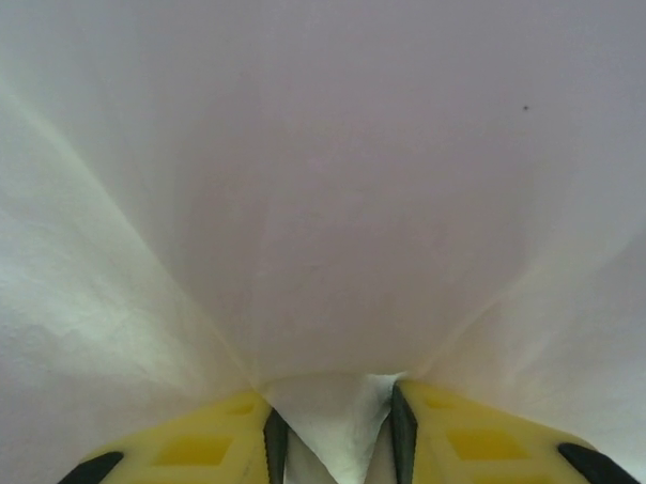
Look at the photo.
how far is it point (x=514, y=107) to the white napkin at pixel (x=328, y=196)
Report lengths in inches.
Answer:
Somewhere around 1.4 inches.
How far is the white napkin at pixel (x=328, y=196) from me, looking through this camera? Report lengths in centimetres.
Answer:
7.6 centimetres, roughly.
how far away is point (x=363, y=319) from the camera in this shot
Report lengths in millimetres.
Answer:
I'd say 85 millimetres.
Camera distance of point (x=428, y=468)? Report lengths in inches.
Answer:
Around 2.4 inches.
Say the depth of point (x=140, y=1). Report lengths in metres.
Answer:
Depth: 0.064 metres.
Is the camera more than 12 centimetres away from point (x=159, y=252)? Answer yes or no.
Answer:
No
